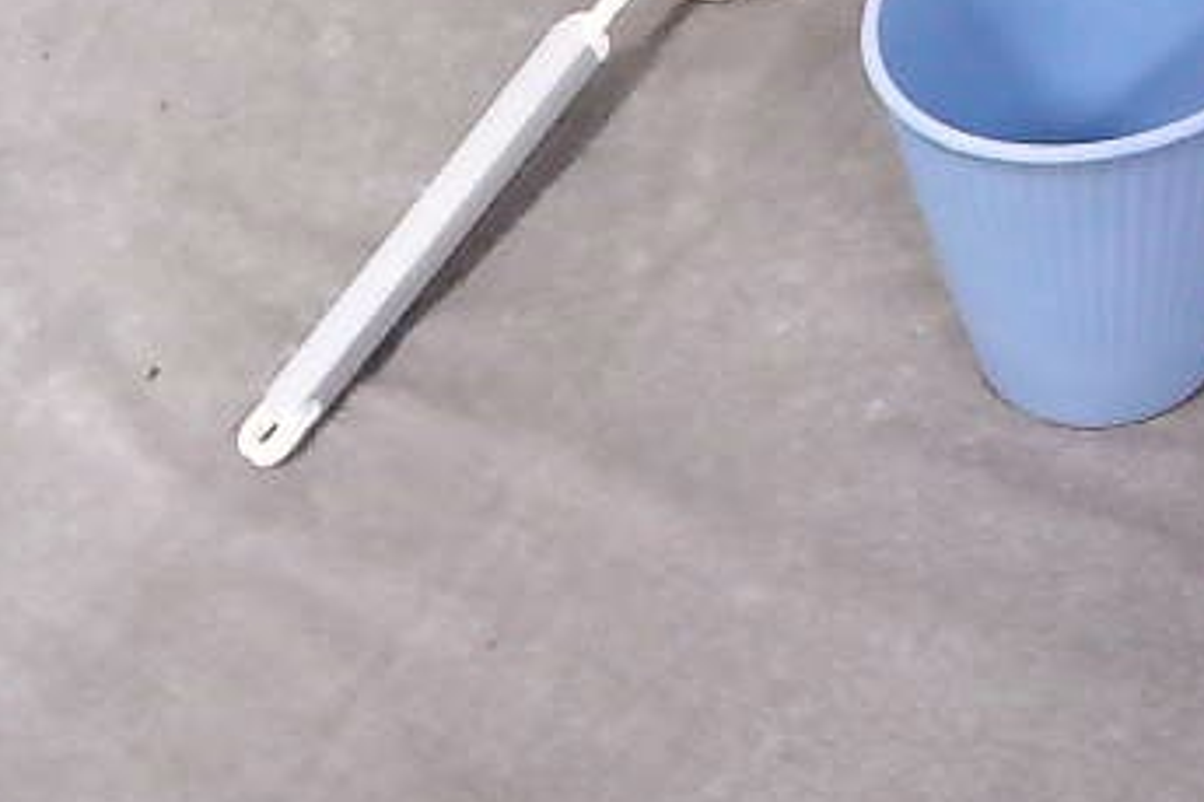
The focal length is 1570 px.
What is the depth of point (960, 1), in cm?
33.3
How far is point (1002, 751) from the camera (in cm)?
34.7
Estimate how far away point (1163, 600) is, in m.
0.35
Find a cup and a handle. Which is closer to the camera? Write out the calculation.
Cup: at (1093, 36), depth: about 34.3 cm
Handle: at (572, 54), depth: about 46.3 cm
Comparison: 34.3 < 46.3
Closer: cup
